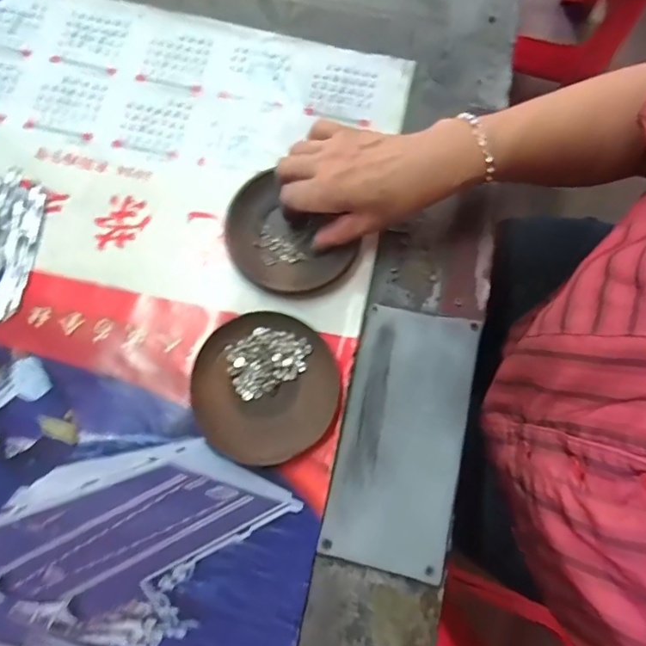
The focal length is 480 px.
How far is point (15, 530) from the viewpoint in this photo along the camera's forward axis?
1.230ft

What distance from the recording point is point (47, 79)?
1.484 feet

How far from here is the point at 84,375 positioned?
39.9cm

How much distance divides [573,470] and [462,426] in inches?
5.01

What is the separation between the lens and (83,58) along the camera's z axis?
45.8cm

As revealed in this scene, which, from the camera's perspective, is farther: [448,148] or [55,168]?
[55,168]

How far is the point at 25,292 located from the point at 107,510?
7.55 inches

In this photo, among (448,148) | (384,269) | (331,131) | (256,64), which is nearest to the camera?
(448,148)

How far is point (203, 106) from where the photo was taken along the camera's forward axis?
44.7 centimetres

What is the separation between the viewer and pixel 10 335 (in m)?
0.402

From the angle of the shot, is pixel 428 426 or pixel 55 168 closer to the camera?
pixel 428 426

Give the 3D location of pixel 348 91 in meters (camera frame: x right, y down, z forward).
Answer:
(0.025, -0.220, 0.452)

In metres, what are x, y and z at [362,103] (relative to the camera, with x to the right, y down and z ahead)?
(0.037, -0.207, 0.448)

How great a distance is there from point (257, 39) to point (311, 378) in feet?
1.093

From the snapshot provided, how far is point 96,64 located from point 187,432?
360 mm

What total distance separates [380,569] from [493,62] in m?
0.463

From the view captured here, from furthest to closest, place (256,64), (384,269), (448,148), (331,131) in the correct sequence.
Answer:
(256,64) > (384,269) > (331,131) > (448,148)

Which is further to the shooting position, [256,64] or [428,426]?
[256,64]

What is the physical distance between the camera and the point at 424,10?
0.468 m

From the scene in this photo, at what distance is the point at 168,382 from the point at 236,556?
0.144 m

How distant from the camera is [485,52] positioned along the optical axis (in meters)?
0.459

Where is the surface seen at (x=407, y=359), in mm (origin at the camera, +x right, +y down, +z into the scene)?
(69, 30, 397)

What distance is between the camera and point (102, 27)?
1.524 ft
